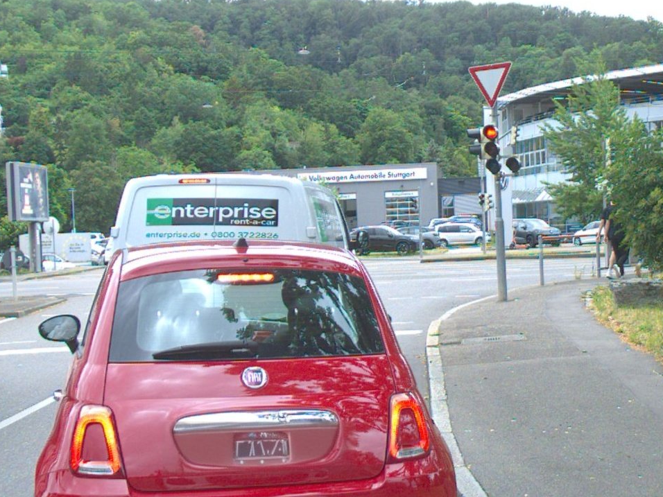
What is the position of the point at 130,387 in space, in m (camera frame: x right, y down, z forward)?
(-0.73, 0.48, 4.16)

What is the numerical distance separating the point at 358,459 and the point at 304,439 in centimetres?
21

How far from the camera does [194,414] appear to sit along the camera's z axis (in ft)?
13.4

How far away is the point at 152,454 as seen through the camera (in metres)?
4.00

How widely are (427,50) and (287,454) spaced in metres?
31.8

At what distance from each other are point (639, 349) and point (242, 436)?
8.34 metres

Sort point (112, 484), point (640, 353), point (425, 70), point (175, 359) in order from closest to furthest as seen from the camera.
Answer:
point (112, 484), point (175, 359), point (640, 353), point (425, 70)

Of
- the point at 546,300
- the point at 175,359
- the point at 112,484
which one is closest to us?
the point at 112,484

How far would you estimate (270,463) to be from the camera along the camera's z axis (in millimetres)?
4083

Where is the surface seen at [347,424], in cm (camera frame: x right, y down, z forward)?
(6, 62, 413)

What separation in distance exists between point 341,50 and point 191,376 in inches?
1301

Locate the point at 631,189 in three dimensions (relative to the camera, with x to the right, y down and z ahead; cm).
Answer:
(499, -93, 1830)

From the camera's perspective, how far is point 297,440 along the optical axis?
4119mm

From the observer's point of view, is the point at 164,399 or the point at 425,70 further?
the point at 425,70

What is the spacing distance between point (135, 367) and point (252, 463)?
1.91 feet

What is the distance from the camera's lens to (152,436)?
401cm

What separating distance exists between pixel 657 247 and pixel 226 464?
15299 millimetres

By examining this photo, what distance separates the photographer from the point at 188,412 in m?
4.06

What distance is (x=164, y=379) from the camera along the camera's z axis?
13.7 feet

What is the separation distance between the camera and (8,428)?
29.9 feet

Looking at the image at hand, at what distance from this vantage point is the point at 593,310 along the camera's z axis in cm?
1591

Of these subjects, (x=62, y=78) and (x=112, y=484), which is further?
(x=62, y=78)
